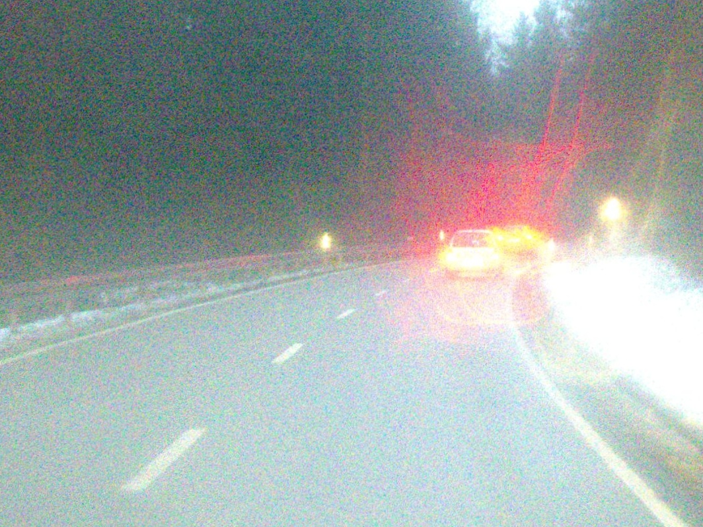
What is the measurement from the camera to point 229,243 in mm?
78812

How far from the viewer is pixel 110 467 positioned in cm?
1494

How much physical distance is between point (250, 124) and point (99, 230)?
17.9 meters

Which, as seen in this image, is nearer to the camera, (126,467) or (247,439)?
(126,467)

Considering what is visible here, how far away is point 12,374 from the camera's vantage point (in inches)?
952

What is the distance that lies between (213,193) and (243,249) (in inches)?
87.0

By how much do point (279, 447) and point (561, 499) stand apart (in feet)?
12.2

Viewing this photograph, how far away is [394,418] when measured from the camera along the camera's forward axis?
1852 cm

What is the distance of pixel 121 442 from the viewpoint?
16769 mm

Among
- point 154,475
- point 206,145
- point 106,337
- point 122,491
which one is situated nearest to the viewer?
point 122,491

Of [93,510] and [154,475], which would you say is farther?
[154,475]

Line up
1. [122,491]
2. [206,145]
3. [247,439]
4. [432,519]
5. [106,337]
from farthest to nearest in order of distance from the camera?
1. [206,145]
2. [106,337]
3. [247,439]
4. [122,491]
5. [432,519]

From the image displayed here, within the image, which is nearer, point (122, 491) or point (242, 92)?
point (122, 491)

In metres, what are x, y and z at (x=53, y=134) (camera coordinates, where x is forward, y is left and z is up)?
(55.52, 7.30, 3.15)

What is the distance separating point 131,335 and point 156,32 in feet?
89.2

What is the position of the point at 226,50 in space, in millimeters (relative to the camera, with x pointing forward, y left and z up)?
(79772, 4421, 7467)

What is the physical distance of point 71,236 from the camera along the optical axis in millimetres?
53238

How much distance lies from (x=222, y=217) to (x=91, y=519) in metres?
66.5

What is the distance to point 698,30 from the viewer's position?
1717 inches

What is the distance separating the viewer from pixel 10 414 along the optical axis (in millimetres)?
18762

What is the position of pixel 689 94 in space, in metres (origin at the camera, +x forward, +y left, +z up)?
(43.41, -6.50, 3.22)

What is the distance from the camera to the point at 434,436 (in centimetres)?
1677

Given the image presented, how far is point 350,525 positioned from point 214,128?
68.1m
